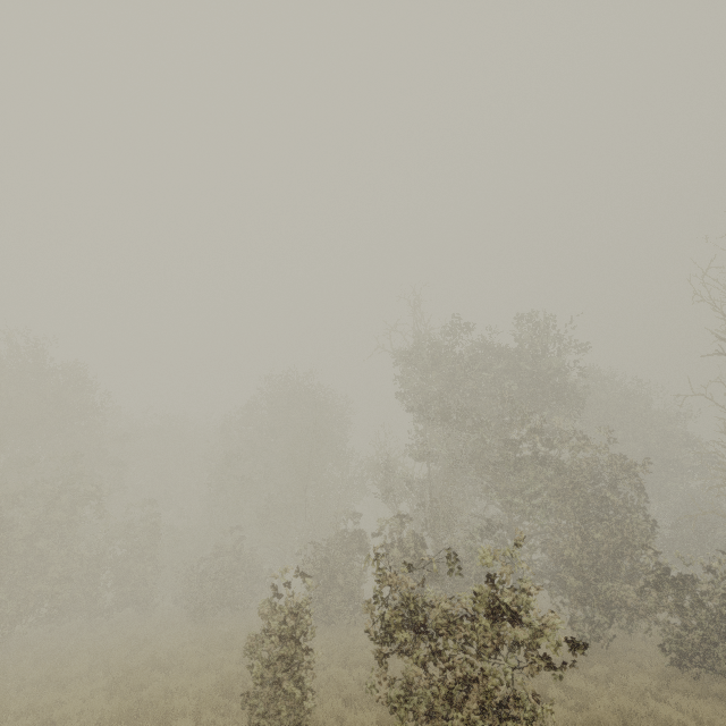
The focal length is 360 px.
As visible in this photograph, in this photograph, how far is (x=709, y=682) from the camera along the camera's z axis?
10375 mm

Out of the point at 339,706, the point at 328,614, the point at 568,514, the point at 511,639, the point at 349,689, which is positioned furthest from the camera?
the point at 328,614

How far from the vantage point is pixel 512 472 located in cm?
1513

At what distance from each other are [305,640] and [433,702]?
3029mm

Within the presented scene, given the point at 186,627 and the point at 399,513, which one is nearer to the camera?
the point at 399,513

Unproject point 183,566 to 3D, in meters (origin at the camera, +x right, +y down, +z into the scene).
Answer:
(-11.10, 12.57, 22.41)

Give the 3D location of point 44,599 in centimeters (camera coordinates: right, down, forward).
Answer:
(-1355, 1007, 1545)

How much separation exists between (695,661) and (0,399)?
29642 millimetres

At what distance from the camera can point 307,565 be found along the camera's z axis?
16828mm

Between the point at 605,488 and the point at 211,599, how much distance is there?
19.8 m

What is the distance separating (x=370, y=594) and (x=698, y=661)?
77.7 ft

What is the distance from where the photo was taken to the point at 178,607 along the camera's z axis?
22.1 m

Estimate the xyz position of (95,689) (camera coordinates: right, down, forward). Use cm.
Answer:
(-800, 977, 1088)

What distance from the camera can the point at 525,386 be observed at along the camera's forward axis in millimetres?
16641

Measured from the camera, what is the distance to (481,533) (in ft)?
48.3

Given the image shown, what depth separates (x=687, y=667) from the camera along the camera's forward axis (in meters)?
9.94

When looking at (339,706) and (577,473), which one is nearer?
(339,706)

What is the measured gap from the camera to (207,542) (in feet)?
94.8

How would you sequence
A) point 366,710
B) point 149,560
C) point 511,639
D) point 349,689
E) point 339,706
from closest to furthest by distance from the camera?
1. point 511,639
2. point 366,710
3. point 339,706
4. point 349,689
5. point 149,560

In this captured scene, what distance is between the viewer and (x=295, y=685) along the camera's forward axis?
7.13 metres

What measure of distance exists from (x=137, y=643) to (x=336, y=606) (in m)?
8.24

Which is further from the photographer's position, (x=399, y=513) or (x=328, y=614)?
(x=328, y=614)

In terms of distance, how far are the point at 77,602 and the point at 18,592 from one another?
3807mm
